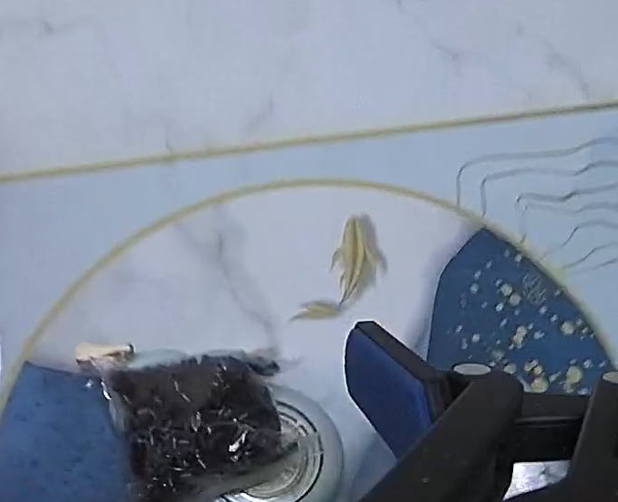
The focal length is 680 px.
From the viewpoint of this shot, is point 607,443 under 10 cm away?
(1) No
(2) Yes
2
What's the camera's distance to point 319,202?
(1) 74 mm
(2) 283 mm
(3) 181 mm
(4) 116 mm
2
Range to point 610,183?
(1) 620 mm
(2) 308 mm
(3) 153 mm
2
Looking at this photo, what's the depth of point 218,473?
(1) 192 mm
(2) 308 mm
1
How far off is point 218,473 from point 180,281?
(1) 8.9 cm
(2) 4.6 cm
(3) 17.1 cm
1
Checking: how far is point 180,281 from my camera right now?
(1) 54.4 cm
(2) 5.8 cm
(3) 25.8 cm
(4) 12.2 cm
3
